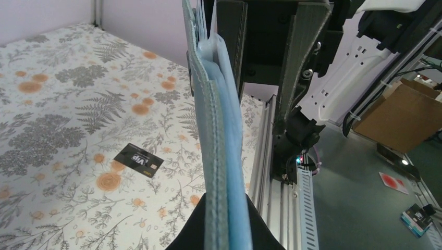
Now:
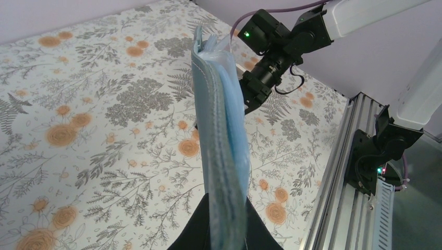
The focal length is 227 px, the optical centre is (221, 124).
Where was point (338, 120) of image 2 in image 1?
[257, 123]
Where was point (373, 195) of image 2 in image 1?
[295, 183]
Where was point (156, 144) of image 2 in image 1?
[68, 186]
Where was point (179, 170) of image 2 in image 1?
[100, 208]
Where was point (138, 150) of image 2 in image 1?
[45, 198]
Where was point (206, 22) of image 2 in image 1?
[116, 47]
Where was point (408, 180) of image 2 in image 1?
[320, 163]
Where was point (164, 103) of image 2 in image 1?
[75, 138]
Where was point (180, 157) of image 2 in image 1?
[99, 193]
